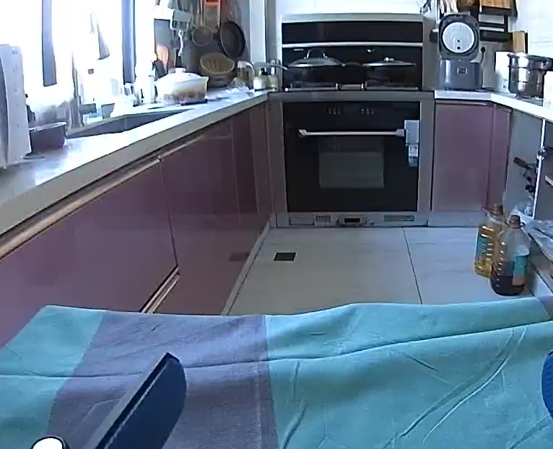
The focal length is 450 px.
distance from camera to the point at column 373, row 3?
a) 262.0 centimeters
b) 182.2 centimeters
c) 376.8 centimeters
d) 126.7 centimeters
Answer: a
